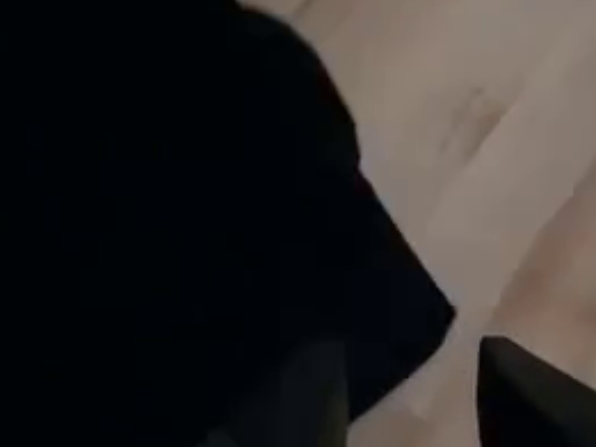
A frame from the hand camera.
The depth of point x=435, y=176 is 296 millimetres.
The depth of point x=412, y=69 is 306 millimetres.
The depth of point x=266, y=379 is 256 millimetres.
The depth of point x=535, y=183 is 306 millimetres.
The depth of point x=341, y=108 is 292 millimetres.
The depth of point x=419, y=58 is 308 millimetres.
